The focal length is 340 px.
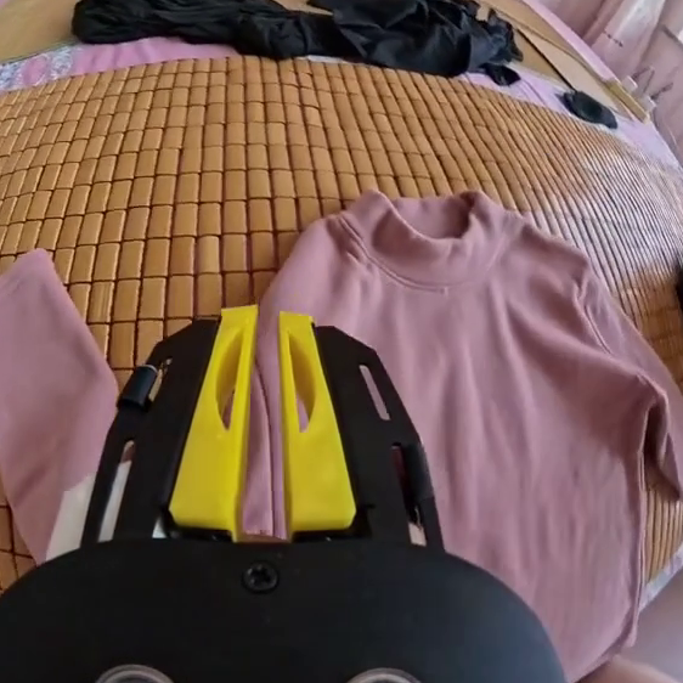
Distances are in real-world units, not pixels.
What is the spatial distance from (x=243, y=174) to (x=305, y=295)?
161 millimetres

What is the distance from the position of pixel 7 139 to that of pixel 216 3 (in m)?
0.421

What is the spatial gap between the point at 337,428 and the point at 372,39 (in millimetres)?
633

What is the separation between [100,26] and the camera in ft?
1.056

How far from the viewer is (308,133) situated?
359 mm

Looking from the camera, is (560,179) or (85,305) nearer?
(85,305)

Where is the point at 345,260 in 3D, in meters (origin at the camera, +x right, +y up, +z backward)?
(0.005, 0.070, -0.296)

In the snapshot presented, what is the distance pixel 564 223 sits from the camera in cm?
43.4

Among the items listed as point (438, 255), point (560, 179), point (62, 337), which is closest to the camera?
point (62, 337)

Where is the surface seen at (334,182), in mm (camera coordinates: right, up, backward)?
(-3, 168, -342)

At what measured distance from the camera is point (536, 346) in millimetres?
339

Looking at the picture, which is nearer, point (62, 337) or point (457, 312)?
point (62, 337)

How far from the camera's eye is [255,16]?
1.238ft

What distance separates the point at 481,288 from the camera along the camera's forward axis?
334 millimetres

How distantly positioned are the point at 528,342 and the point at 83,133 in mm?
563

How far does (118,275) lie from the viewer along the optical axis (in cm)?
25.4

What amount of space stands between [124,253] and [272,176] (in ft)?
0.554

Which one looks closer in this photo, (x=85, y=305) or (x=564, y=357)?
(x=85, y=305)

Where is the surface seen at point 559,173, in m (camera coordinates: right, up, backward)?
(0.380, 0.265, -0.479)

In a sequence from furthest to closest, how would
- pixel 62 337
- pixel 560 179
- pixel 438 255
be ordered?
pixel 560 179 > pixel 438 255 > pixel 62 337

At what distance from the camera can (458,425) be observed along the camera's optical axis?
0.284 meters

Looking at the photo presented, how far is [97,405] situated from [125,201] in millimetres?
202

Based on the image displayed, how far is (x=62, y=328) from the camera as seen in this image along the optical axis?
0.227 metres
